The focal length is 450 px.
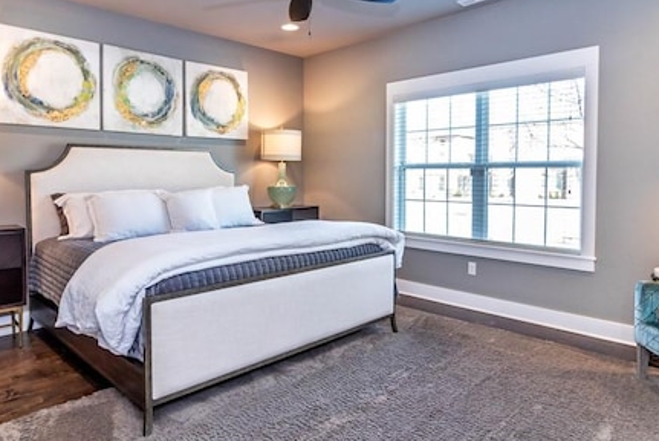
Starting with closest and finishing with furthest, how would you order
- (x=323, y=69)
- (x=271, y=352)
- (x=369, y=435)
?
(x=369, y=435), (x=271, y=352), (x=323, y=69)

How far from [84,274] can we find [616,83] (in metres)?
3.76

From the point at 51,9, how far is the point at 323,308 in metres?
3.30

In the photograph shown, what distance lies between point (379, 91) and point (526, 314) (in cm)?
260

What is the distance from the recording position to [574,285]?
3612 millimetres

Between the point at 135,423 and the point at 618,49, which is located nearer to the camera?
the point at 135,423

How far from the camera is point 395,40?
4562mm

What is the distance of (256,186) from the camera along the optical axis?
17.1ft

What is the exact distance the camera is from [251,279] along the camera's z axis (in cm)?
251

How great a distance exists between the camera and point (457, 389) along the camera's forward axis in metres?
2.64

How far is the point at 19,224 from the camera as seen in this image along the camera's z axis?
3525mm

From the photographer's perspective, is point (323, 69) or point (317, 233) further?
point (323, 69)

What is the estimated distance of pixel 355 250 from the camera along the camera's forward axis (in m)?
3.24

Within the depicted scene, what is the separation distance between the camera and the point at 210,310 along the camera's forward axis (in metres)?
2.32

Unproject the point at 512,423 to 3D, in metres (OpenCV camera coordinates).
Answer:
(0.89, 0.99, 2.30)

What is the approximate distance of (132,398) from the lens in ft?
7.34

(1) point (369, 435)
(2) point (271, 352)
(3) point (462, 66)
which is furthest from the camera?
(3) point (462, 66)

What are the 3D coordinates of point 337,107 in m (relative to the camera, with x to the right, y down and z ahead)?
(0.08, -1.34, 5.21)

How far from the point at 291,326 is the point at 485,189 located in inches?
91.2

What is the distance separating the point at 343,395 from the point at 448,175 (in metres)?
2.54

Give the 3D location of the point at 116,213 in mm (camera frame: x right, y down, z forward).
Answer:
(-1598, -59, 3292)

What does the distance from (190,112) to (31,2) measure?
62.5 inches
